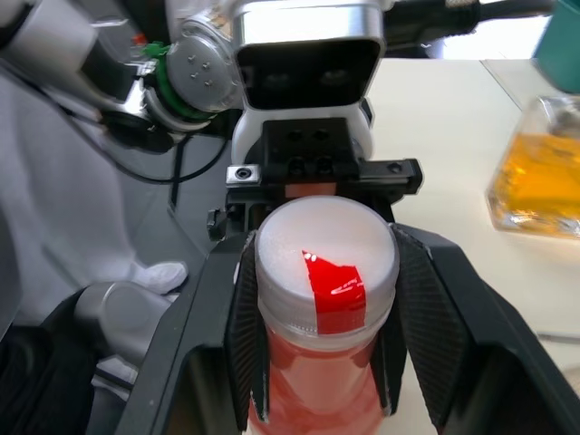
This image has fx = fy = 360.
Sliding the juice bottle over to the little yellow liquid would move it in the image in this vertical direction: up.
To reach the white cap seen at (335,230), the little yellow liquid would have to move horizontally in the image, toward the left.
The juice bottle, compared to the little yellow liquid, appears on the left side in the image.
the depth move for the little yellow liquid to reach the white cap seen at (335,230), relative to the camera, is closer
toward the juice bottle, the camera-relative depth direction for the little yellow liquid: closer
